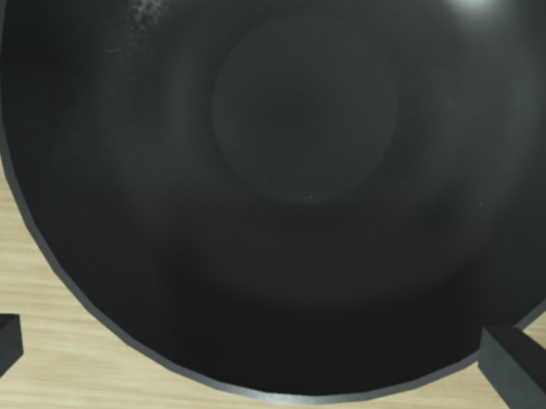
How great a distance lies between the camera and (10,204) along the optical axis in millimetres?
196

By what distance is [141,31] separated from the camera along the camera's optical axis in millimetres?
165

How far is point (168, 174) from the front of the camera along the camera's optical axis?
0.592ft

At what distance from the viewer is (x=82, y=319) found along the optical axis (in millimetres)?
206

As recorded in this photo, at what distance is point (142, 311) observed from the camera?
0.154m

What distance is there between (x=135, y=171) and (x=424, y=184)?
112 mm

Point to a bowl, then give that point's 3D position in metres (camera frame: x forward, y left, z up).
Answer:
(319, 167), at (0.186, -0.019, 0.015)

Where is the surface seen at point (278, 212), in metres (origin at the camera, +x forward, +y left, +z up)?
(0.189, -0.002, -0.003)

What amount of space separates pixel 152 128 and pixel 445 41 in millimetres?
114

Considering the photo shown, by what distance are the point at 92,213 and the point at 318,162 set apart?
88 mm

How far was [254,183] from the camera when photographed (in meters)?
0.188

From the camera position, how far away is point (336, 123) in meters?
0.183

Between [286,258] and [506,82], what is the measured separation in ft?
0.337

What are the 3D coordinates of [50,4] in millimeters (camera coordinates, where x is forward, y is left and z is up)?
(138, 67, 61)

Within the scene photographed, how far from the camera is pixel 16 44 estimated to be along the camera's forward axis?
131 millimetres
